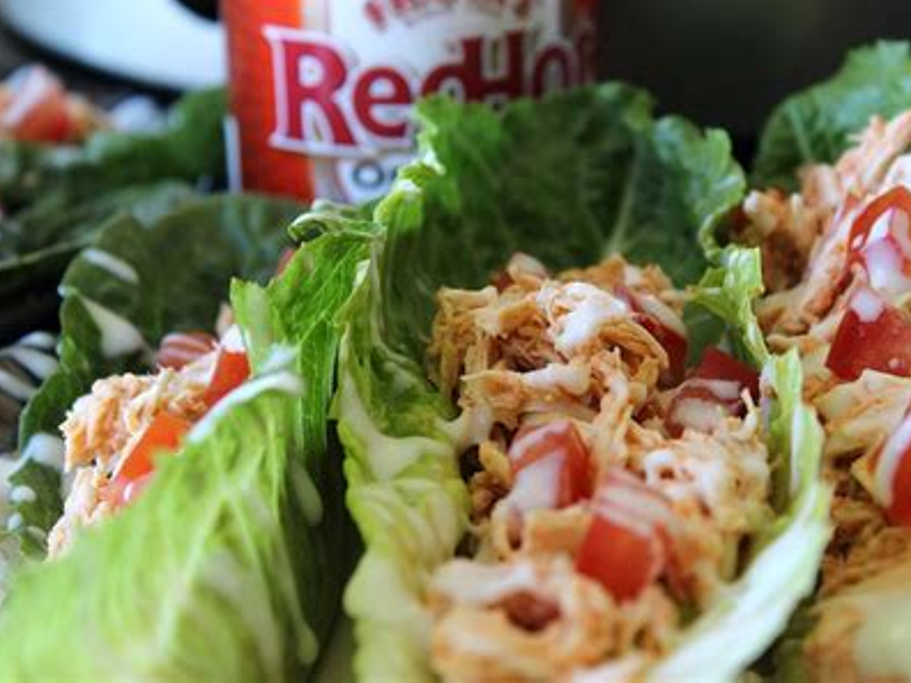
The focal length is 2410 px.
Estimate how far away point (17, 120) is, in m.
0.560
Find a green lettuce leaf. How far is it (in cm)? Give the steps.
Position in the image: (139, 311)
Endpoints: (19, 532), (235, 196)
Apparent size = sqrt((235 - 19)^2 + (532 - 196)^2) = 399 px
Real size: about 7.2 cm
Depth = focal length * real size / apparent size = 2410 * 7.2 / 399 = 43.5 cm
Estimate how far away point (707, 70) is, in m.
0.524
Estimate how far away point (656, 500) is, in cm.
31.8
